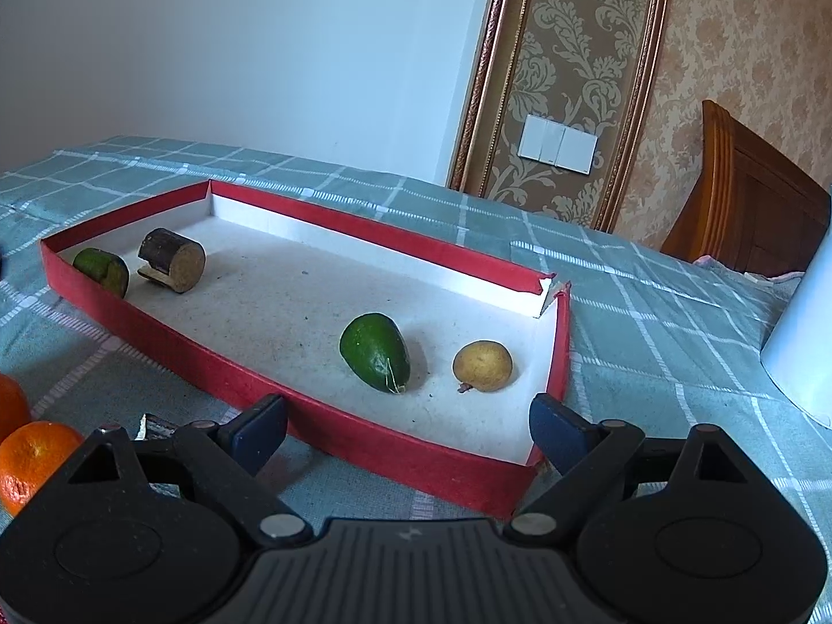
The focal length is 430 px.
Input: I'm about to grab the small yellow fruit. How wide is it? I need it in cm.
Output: 3.2
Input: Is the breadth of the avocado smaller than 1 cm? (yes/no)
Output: no
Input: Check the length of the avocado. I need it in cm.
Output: 4.2
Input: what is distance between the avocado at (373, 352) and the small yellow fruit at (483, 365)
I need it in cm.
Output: 5.5
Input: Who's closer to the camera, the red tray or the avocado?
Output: red tray
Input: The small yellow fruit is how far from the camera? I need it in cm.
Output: 21.0
